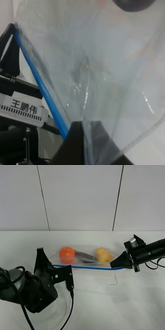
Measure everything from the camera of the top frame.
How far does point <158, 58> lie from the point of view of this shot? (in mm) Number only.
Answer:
218
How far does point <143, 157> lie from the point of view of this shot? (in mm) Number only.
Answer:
246
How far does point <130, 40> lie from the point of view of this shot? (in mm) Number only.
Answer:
245
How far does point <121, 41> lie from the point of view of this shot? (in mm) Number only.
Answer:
257
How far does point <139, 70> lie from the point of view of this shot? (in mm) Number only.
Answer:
239
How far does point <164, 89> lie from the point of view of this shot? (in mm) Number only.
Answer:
216
